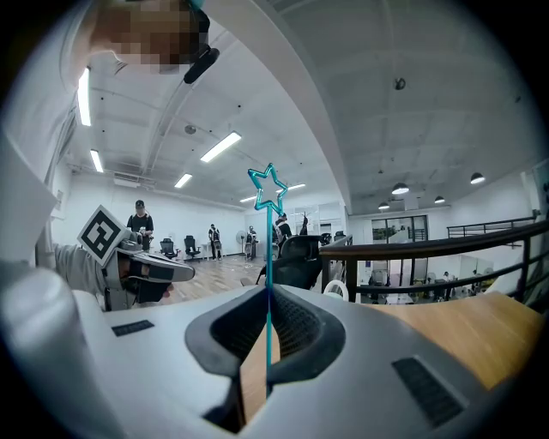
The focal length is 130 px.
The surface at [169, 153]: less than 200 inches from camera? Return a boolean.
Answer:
True
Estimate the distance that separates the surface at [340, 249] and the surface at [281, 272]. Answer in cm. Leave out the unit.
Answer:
39.0
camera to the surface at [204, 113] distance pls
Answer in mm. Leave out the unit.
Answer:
2057
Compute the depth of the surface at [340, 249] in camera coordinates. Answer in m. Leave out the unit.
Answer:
0.647
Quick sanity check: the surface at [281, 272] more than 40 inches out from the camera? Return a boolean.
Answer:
False
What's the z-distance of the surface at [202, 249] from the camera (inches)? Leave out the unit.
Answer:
195.5
